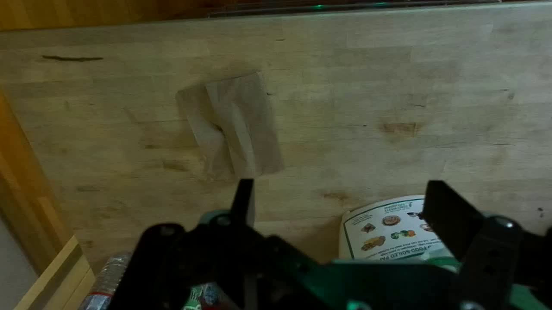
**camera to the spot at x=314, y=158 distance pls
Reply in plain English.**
The depth of the spot at x=314, y=158 is 517 millimeters.

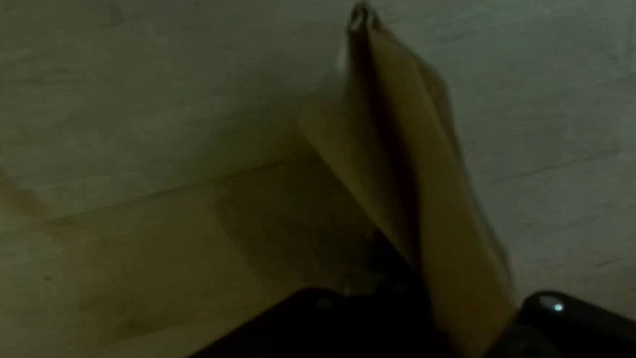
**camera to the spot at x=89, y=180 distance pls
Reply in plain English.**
The depth of the spot at x=89, y=180 is 145 millimeters.

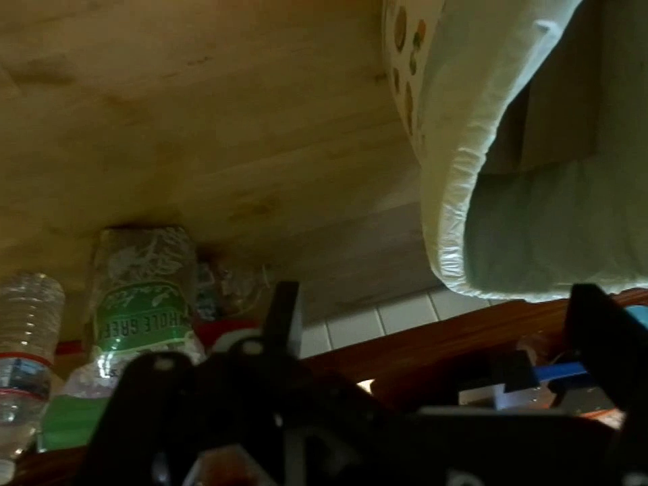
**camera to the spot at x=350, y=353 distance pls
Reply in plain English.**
The depth of the spot at x=350, y=353 is 529 millimeters.

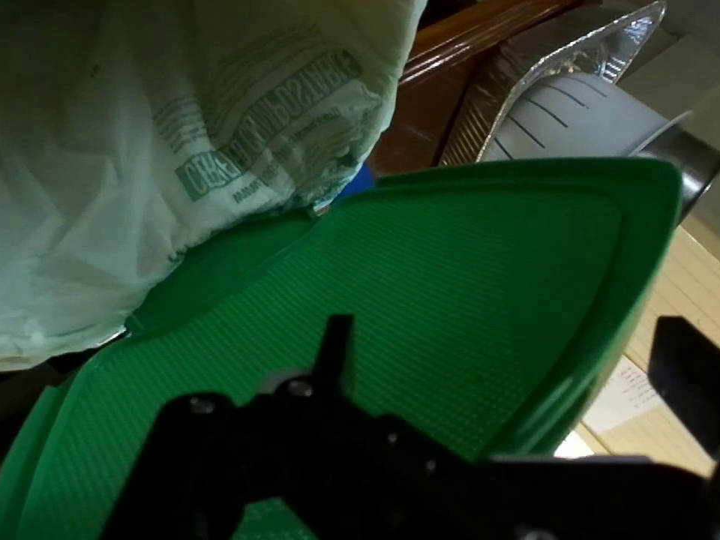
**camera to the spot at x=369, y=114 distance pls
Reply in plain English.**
The depth of the spot at x=369, y=114 is 288 millimeters.

